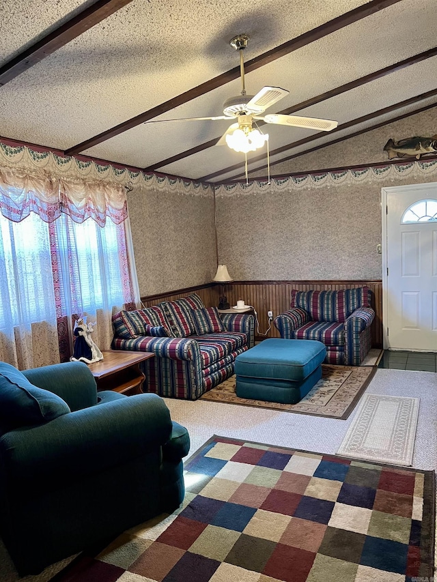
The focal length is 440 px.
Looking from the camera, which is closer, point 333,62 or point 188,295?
point 333,62

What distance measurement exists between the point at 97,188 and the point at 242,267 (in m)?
2.88

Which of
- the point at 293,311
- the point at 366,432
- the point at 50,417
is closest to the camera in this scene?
the point at 50,417

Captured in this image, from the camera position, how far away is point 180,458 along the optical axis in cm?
241

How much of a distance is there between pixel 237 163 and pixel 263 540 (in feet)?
15.6

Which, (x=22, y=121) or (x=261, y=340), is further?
(x=261, y=340)

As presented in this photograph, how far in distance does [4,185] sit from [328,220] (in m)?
4.13

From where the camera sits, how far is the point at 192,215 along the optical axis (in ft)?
20.1

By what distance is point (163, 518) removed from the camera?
7.77 feet

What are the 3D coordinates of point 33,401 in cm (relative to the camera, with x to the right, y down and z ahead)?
(-85, 51, 202)

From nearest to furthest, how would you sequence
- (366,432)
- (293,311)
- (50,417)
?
(50,417) → (366,432) → (293,311)

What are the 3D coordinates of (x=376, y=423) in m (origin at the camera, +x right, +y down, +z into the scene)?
(1.24, 1.04, 3.44)

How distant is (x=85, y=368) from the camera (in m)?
3.01

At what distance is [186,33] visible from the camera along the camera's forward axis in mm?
2707

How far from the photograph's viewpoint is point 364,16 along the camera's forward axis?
2.91m

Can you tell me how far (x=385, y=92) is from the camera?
4473mm

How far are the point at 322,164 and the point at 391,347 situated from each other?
2.64m

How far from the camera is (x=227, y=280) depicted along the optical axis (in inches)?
249

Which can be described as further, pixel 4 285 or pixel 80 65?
pixel 4 285

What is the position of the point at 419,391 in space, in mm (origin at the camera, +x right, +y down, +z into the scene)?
(1882, 939, 4105)

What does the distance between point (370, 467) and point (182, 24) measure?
9.69ft

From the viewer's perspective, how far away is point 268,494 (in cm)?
254

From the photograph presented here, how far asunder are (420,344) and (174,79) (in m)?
4.45
